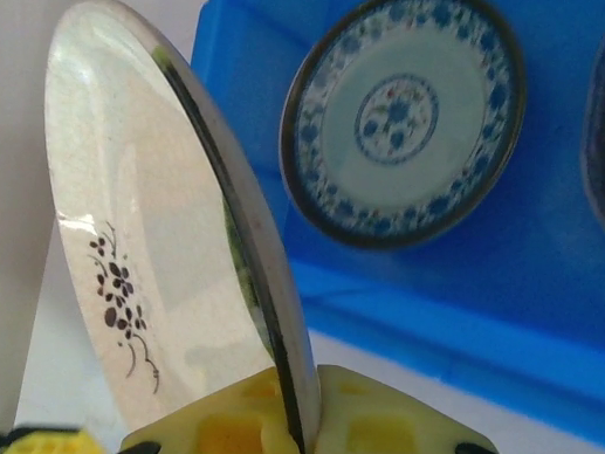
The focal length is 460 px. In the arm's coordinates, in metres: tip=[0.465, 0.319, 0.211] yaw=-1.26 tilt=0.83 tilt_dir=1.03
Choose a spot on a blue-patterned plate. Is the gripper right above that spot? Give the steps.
Blue-patterned plate: at (401, 132)
Where the gripper would land: (488, 333)
Gap right in the image ≈ -0.048 m
Gap up in the image ≈ 0.109 m
Image right, in the arm's axes = (cos(yaw), sin(yaw)) = (cos(-1.26), sin(-1.26)) = (0.306, -0.952)
Image up, in the arm's axes = (-sin(yaw), cos(yaw)) = (0.952, 0.306)
Move = gap right × image right + gap up × image up = -0.048 × (0.306, -0.952) + 0.109 × (0.952, 0.306) = (0.089, 0.079) m
Target = tip + move = (0.465, 0.319) + (0.089, 0.079) = (0.554, 0.398) m
Distance to move = √(0.089² + 0.079²) = 0.119 m
Lined up (within 0.02 m)? 0.119 ≥ 0.02, so no
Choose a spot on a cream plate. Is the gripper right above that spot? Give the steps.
Cream plate: at (151, 239)
Where the gripper would land: (488, 333)
Gap right in the image ≈ -0.079 m
Gap up in the image ≈ 0.037 m
Image right, in the arm's axes = (cos(yaw), sin(yaw)) = (cos(-1.26), sin(-1.26)) = (0.306, -0.952)
Image up, in the arm's axes = (-sin(yaw), cos(yaw)) = (0.952, 0.306)
Move = gap right × image right + gap up × image up = -0.079 × (0.306, -0.952) + 0.037 × (0.952, 0.306) = (0.011, 0.087) m
Target = tip + move = (0.465, 0.319) + (0.011, 0.087) = (0.476, 0.406) m
Distance to move = √(0.011² + 0.087²) = 0.088 m
Lined up (within 0.02 m)? 0.088 ≥ 0.02, so no
